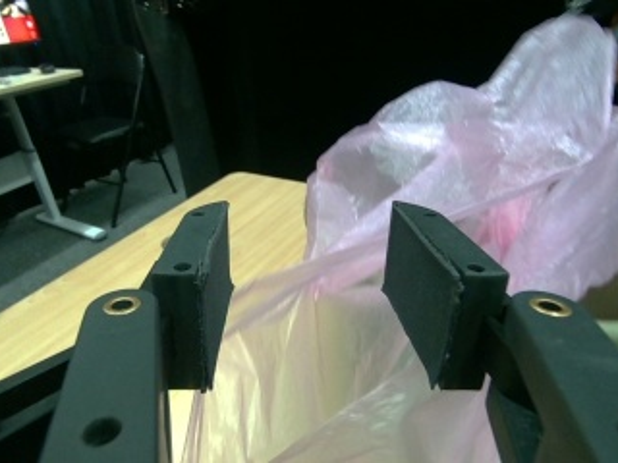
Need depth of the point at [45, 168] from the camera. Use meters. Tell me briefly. The point at [45, 168] appears at a camera distance of 2.119 meters.
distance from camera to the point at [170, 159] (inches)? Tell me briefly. The camera sees the point at [170, 159] at a depth of 101.8 inches.
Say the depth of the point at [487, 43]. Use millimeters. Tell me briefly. Looking through the camera, the point at [487, 43] is about 1053 millimeters away.
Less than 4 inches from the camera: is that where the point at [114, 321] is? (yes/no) yes
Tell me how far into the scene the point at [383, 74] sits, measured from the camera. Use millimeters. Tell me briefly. The point at [383, 74] lies at roughly 1224 millimeters from the camera.
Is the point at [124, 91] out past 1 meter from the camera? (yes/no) yes
